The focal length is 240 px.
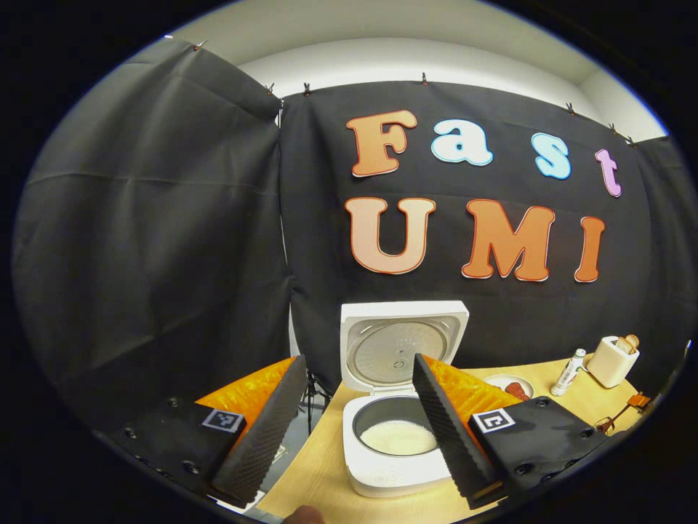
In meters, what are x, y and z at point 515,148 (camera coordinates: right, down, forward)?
(0.597, -0.471, 0.581)

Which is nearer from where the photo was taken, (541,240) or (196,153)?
(196,153)

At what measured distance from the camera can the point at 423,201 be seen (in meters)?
0.737

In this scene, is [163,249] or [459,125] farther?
[459,125]

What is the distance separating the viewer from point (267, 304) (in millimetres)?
845

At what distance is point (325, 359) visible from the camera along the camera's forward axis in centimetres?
103.0

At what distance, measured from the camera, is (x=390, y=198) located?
2.537 ft

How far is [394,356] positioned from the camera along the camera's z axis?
407mm

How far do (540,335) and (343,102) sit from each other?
134.0cm

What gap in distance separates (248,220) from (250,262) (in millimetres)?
164

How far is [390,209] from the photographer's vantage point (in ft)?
2.564

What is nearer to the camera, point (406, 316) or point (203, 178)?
point (406, 316)

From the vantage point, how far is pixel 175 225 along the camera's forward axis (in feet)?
1.472

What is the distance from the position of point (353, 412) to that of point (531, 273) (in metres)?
0.755

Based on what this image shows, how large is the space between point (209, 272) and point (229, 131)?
51.7 centimetres

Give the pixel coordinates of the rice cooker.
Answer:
[395, 451]

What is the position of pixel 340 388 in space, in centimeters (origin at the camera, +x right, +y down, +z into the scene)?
(-3.3, 48.0, 67.5)

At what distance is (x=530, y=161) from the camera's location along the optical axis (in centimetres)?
57.1
